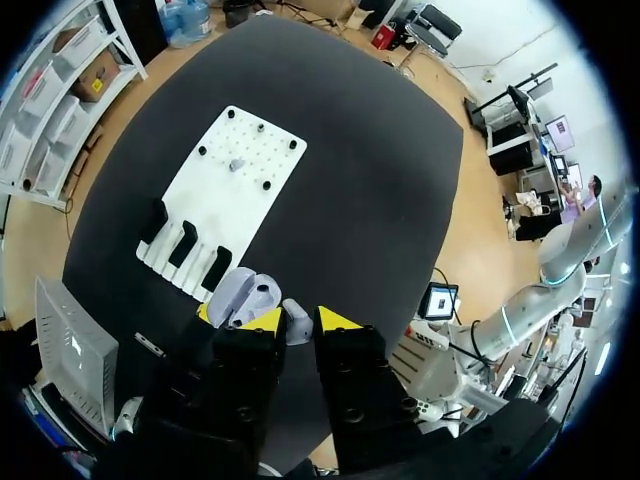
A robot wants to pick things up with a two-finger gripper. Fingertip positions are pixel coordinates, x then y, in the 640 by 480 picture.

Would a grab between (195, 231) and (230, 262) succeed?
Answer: No

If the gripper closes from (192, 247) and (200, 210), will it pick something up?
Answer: No

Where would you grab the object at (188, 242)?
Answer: [[175, 237], [199, 253]]

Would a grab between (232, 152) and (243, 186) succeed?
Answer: Yes

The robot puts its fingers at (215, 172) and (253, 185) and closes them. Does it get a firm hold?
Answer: No

